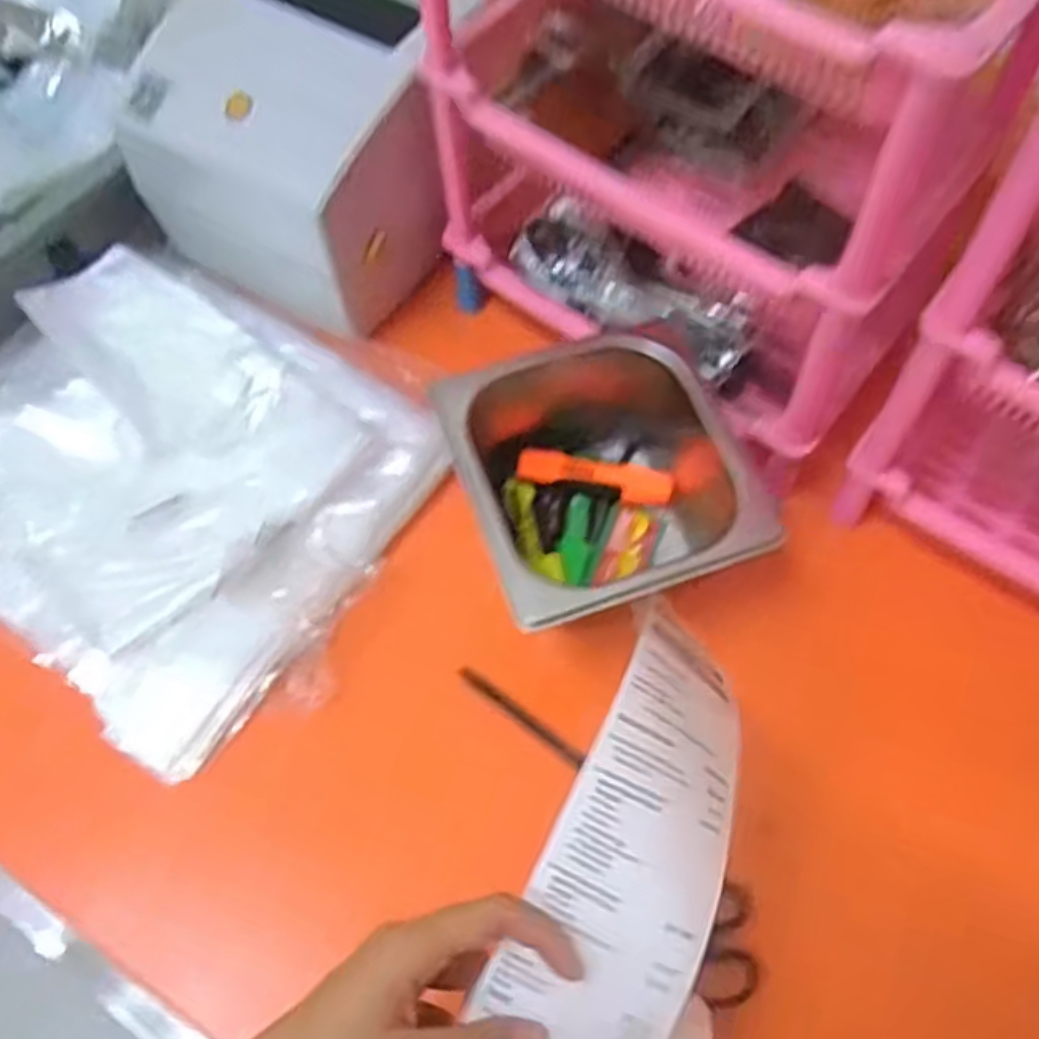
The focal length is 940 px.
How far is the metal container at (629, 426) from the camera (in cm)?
59.8
